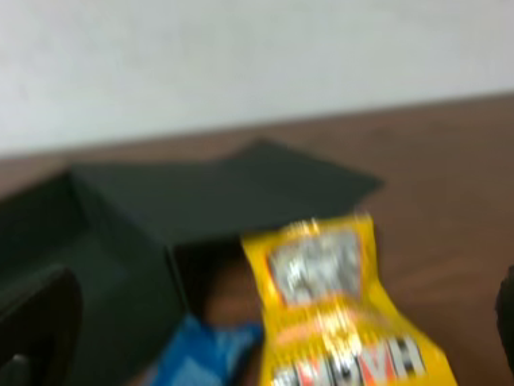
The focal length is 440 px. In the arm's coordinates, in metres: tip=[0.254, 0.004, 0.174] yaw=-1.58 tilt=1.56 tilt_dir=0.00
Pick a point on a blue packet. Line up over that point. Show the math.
Blue packet: pixel (204, 351)
Spot straight below the gripper: below the picture
Offset right in the picture ≈ -0.074 m
Offset up in the picture ≈ 0.110 m
Picture right, in the arm's axes = (cos(yaw), sin(yaw)) = (cos(-1.58), sin(-1.58)) = (-0.009, -1.000)
Picture up, in the arm's axes = (-sin(yaw), cos(yaw)) = (1.000, -0.009)
Move = offset right × picture right + offset up × picture up = -0.074 × (-0.009, -1.000) + 0.110 × (1.000, -0.009) = (0.111, 0.073) m
Goal = tip + move = (0.254, 0.004) + (0.111, 0.073) = (0.365, 0.077) m
Length of the move = √(0.111² + 0.073²) = 0.133 m
Lined up to begin with (within 0.02 m)? 0.133 ≥ 0.02, so no
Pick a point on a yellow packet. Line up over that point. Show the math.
Yellow packet: pixel (343, 340)
Spot straight below the gripper: below the picture
Offset right in the picture ≈ 0.009 m
Offset up in the picture ≈ 0.113 m
Picture right, in the arm's axes = (cos(yaw), sin(yaw)) = (cos(-1.58), sin(-1.58)) = (-0.009, -1.000)
Picture up, in the arm's axes = (-sin(yaw), cos(yaw)) = (1.000, -0.009)
Move = offset right × picture right + offset up × picture up = 0.009 × (-0.009, -1.000) + 0.113 × (1.000, -0.009) = (0.113, -0.010) m
Goal = tip + move = (0.254, 0.004) + (0.113, -0.010) = (0.367, -0.006) m
Length of the move = √(0.113² + (-0.010)²) = 0.113 m
Lined up to begin with (within 0.02 m)? 0.113 ≥ 0.02, so no
